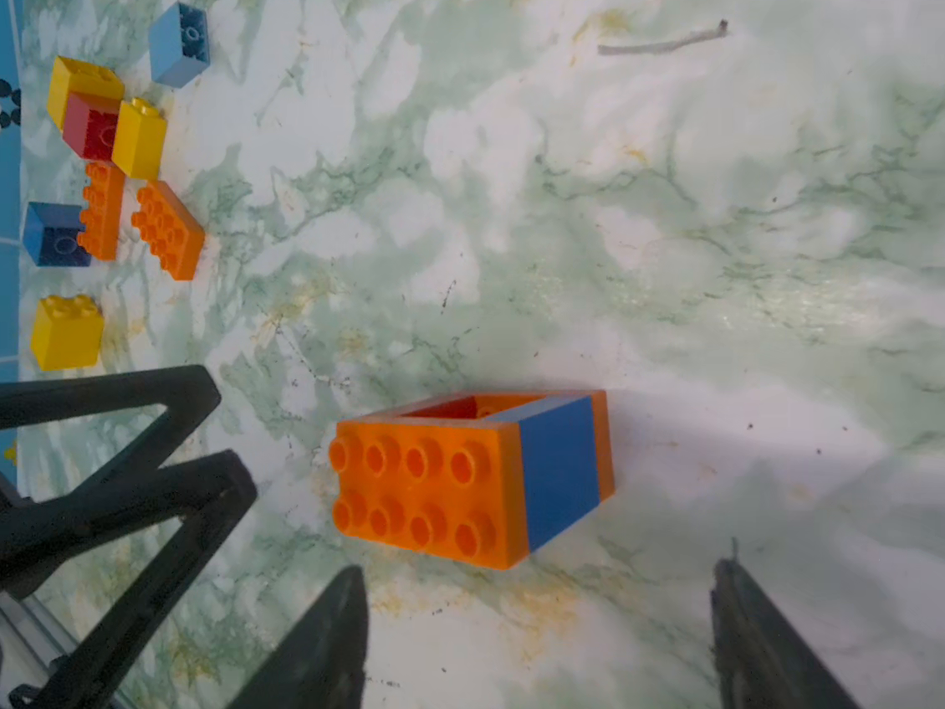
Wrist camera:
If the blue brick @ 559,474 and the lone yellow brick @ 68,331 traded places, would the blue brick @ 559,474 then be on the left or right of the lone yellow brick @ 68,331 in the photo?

left

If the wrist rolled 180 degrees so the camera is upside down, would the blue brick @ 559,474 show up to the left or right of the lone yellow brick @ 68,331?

left

